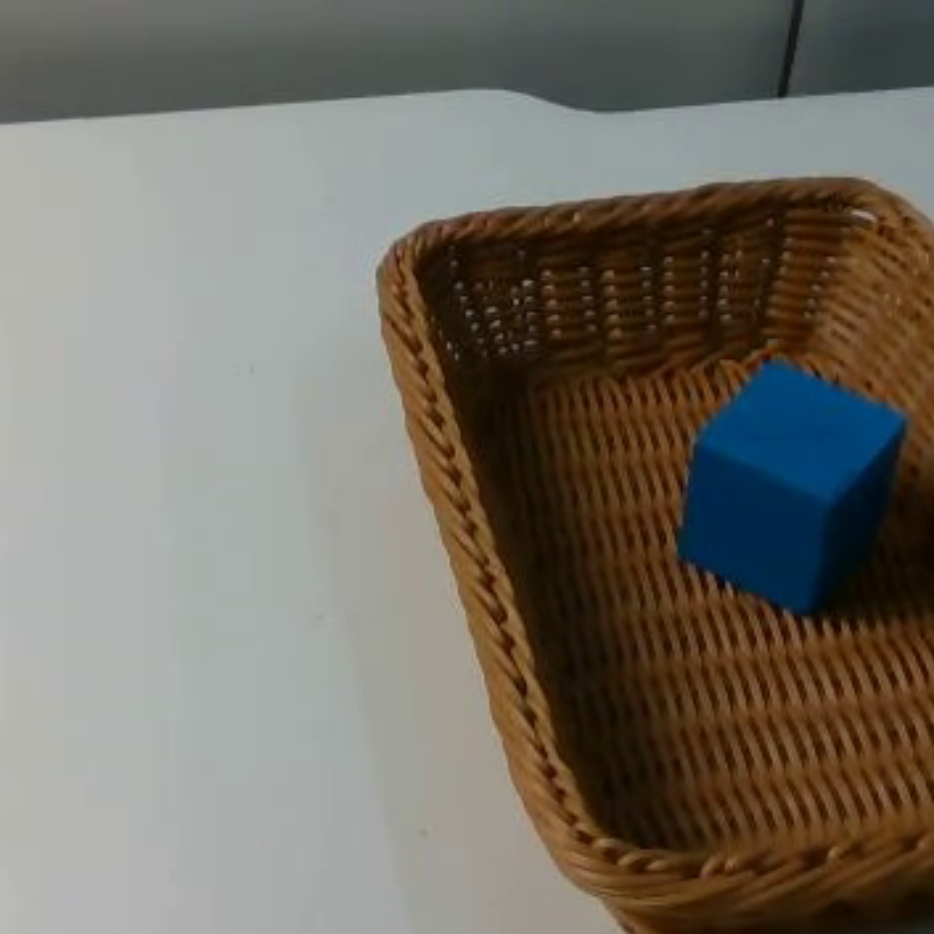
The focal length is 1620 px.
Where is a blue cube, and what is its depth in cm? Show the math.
Location: (789, 477)
Edges: (744, 587), (830, 385)
Apparent size = sqrt((830 - 744)^2 + (587 - 385)^2) = 220 px
Actual size: about 6.9 cm
Depth = focal length * actual size / apparent size = 1620 * 6.9 / 220 = 50.8 cm
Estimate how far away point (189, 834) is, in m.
0.484
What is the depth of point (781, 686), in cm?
50.6
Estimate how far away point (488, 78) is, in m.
0.808
